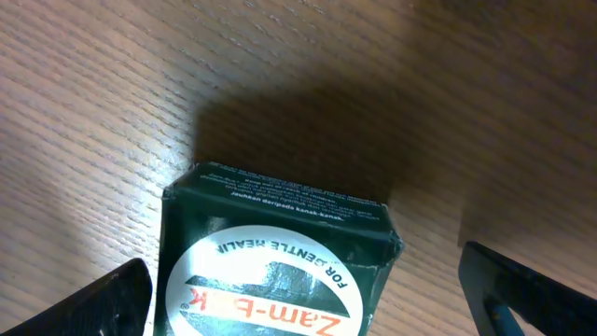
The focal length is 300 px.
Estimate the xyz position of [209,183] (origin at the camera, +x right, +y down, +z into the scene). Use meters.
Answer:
(-0.024, 0.005, 0.085)

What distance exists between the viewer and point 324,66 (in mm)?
89

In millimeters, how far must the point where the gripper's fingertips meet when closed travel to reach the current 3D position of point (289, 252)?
20

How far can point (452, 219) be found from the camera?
0.10 m

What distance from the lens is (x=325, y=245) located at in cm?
7.8

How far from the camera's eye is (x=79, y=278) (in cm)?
11.8

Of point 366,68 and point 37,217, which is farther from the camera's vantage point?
point 37,217

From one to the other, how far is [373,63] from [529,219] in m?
0.07

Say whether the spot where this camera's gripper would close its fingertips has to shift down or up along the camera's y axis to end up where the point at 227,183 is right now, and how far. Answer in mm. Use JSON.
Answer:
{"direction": "up", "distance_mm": 30}

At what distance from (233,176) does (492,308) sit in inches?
3.01

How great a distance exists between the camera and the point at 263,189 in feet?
0.29

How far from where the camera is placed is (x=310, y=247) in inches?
3.10

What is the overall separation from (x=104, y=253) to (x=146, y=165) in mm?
42

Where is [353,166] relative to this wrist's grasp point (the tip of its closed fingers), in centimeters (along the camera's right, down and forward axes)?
(1.9, -3.5, 0.3)

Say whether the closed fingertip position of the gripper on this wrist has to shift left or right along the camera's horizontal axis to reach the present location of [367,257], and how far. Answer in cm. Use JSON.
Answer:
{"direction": "right", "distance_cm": 1.9}

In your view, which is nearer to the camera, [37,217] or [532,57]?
[532,57]

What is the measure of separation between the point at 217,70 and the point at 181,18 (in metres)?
0.02

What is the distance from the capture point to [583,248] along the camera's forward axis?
0.337ft

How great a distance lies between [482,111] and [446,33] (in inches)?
1.02

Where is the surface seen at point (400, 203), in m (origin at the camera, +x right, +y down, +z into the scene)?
(0.035, 0.012, 0.101)

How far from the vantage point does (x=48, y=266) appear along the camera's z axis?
0.12 m

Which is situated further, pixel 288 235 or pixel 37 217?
pixel 37 217

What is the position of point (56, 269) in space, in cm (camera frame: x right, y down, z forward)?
(-9.4, 4.0, 11.7)

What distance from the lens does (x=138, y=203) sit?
0.11 meters
